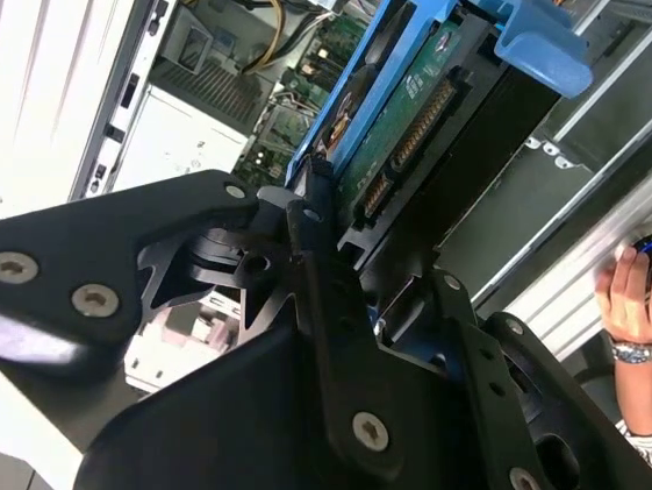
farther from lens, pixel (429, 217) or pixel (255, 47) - Pixel (255, 47)
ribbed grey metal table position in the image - (27, 93)
